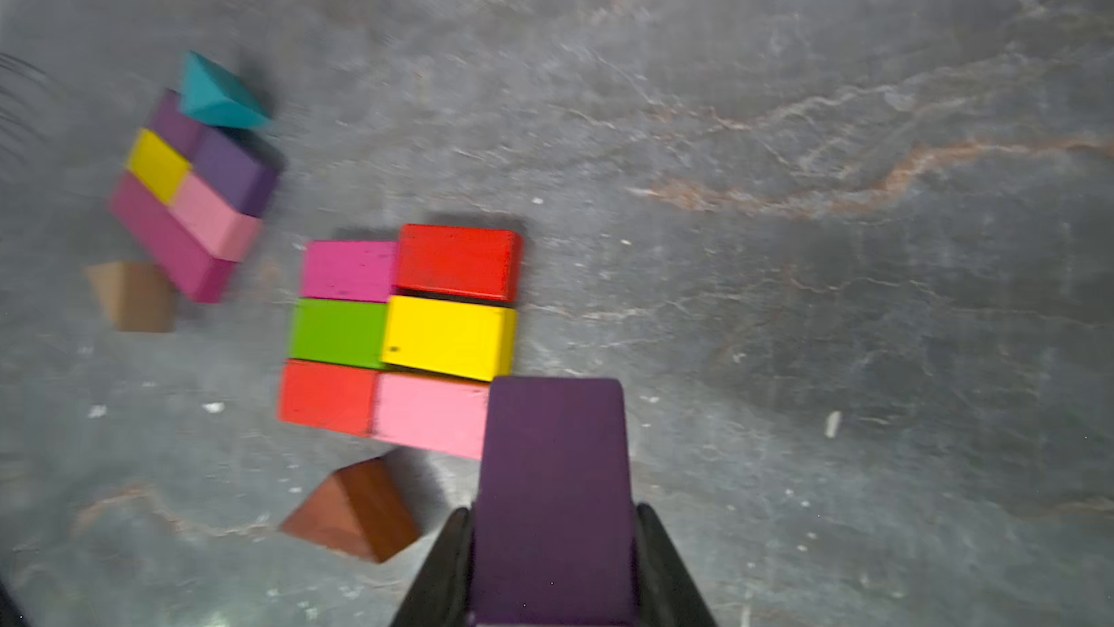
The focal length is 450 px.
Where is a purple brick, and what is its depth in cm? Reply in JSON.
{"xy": [552, 506], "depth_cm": 8.5}
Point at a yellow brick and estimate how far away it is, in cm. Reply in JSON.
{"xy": [444, 337], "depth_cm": 20.5}
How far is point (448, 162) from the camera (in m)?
0.236
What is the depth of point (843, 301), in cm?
16.5
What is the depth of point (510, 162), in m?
0.222
